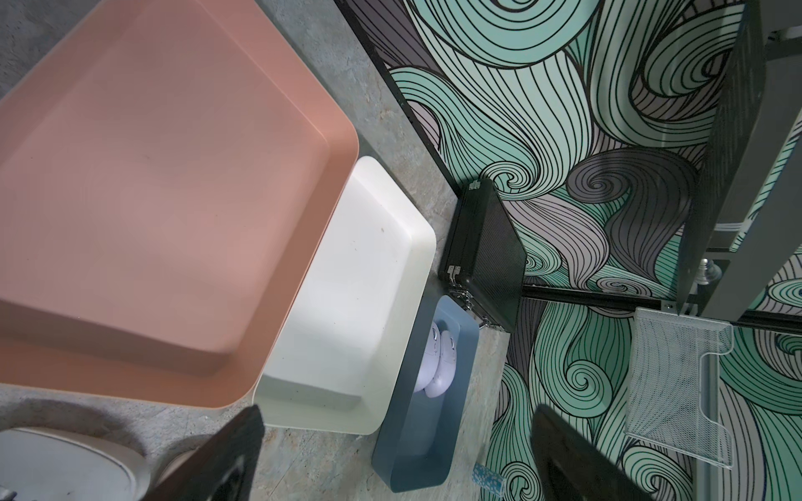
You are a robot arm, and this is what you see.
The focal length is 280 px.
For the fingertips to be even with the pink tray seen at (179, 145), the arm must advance 6.6 in.
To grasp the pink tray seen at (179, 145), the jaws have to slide left.
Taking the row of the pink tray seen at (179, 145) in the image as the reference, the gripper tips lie below it.
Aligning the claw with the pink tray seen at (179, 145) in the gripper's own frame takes 6.6 in left and 2.4 in up.
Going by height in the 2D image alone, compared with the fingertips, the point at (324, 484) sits lower.
